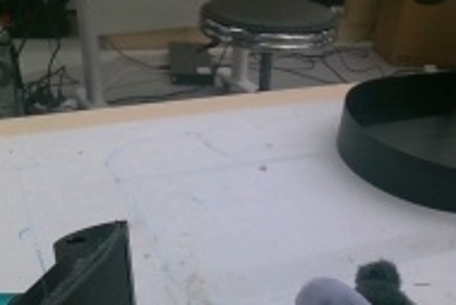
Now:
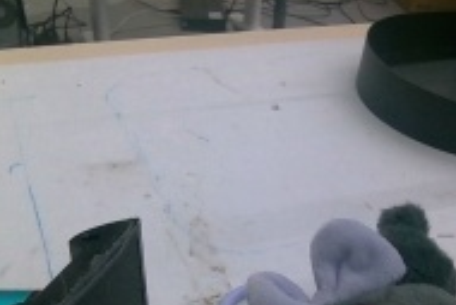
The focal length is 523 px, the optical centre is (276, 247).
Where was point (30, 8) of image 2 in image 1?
[25, 67]
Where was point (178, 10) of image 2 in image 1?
[168, 66]
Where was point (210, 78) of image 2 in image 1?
[201, 142]
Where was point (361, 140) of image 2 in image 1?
[342, 197]
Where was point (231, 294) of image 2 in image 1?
out of view
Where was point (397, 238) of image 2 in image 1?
[371, 293]
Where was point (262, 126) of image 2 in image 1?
[251, 186]
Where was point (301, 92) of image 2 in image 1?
[286, 153]
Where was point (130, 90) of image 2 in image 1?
[128, 155]
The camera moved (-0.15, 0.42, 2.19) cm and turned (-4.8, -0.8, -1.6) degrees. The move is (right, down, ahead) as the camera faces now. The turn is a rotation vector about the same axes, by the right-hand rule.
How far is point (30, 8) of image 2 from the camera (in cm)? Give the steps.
In image 1: (25, 67)
Lens distortion: small
Corrected for the turn = (25, 67) rotated by (4.8, 0.8, 1.6) degrees = (32, 11)
Parallax in y = 11 - 8 = 3 px, too small to triangulate
Estimated depth: about 189.2 cm
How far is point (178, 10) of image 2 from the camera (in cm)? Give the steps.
In image 1: (168, 66)
Lens distortion: small
Corrected for the turn = (168, 66) rotated by (4.8, 0.8, 1.6) degrees = (178, 13)
Parallax in y = 13 - 10 = 3 px, too small to triangulate
Estimated depth: about 217.5 cm
